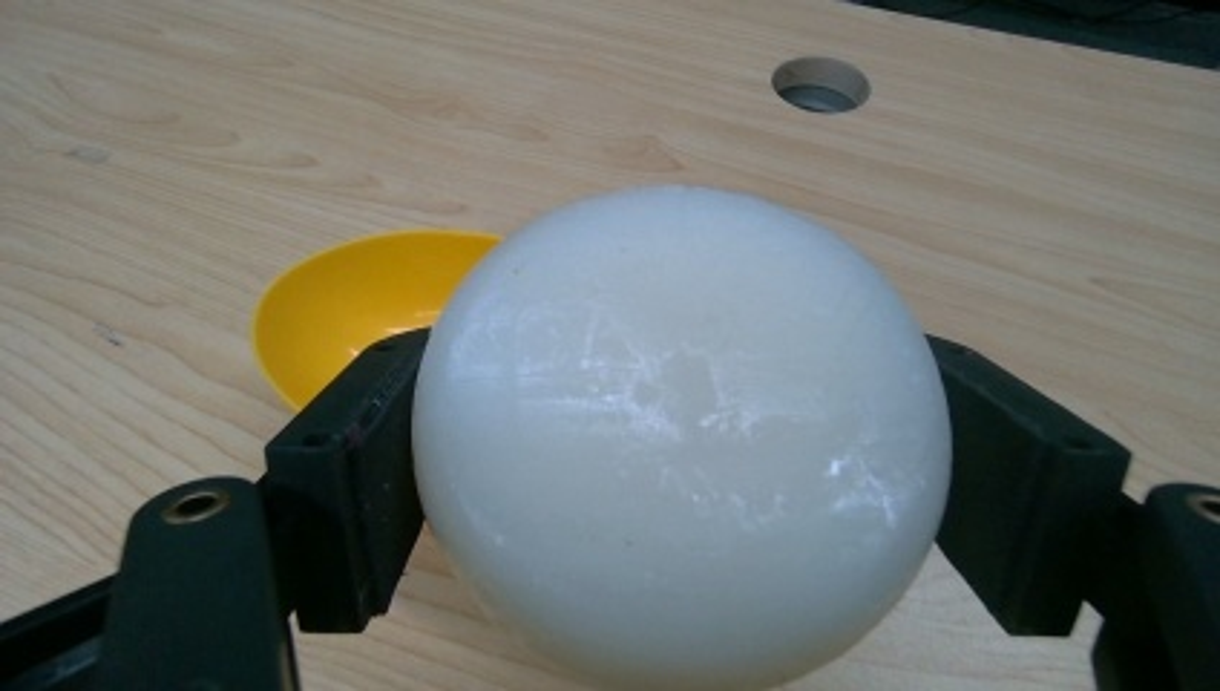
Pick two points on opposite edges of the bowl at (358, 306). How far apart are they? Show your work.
Actual size ≈ 6.8 cm
Opposite edges: (258, 362), (461, 231)
Apparent size = sqrt((461 - 258)^2 + (362 - 231)^2) = 242 px
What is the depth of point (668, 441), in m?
0.067
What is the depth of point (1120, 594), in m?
0.065
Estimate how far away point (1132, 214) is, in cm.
26.6
